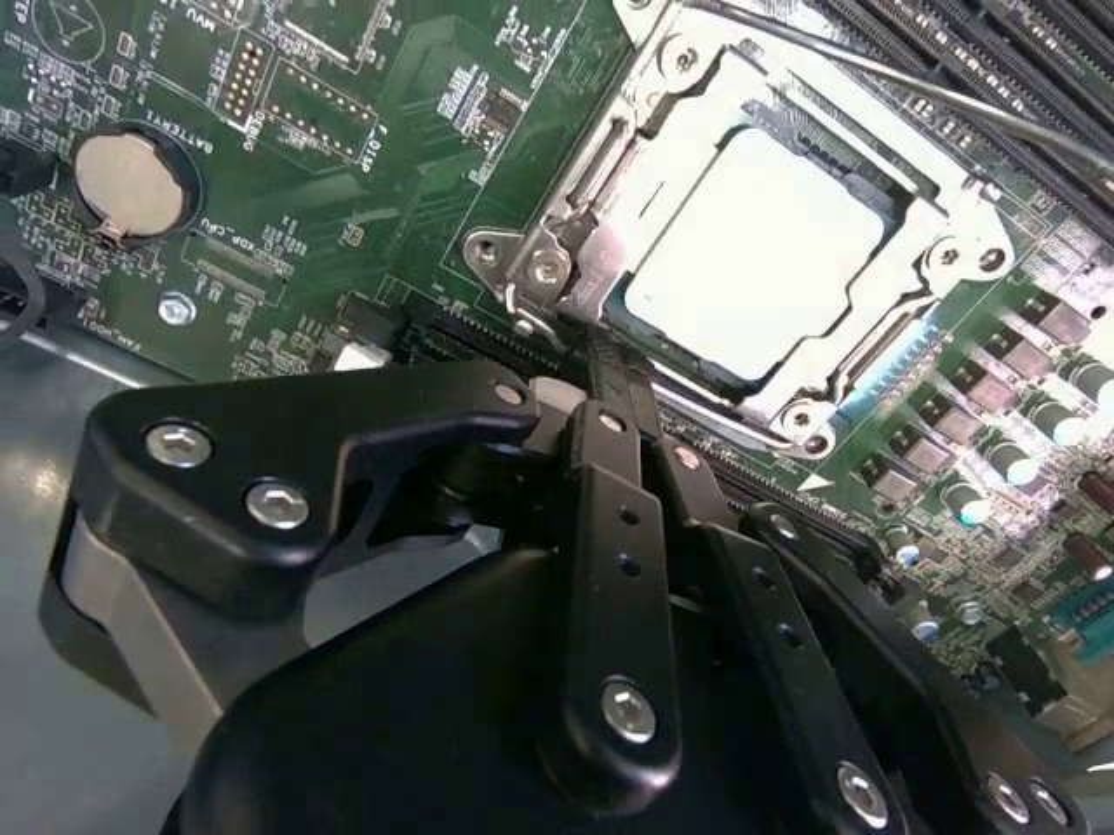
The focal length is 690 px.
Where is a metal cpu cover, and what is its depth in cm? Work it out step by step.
Position in the image: (768, 270)
Opposite edges: (670, 340), (866, 89)
Span in the image = sqrt((866 - 670)**2 + (340 - 89)**2) = 318 px
Physical span ~ 6.0 cm
Depth = focal length * physical span / span in the image = 690 * 6.0 / 318 = 13.0 cm
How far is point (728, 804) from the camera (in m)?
0.07
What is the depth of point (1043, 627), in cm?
20.7
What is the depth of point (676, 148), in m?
0.13
